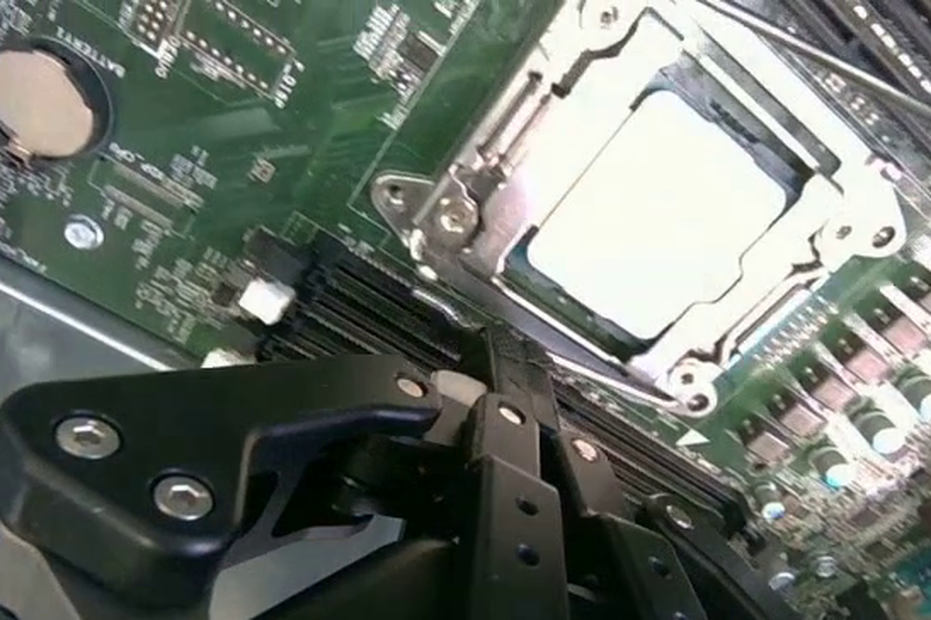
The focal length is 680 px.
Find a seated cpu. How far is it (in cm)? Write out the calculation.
Position in the image: (662, 212)
Endpoints: (591, 309), (731, 138)
Span in pixels = √((731 - 591)² + (309 - 138)²) = 221 px
Actual span ≈ 4.4 cm
Depth = focal length × actual span / span in pixels = 680 × 4.4 / 221 = 13.5 cm
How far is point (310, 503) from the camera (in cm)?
10.6
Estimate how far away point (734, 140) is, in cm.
13.1
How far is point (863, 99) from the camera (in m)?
0.132
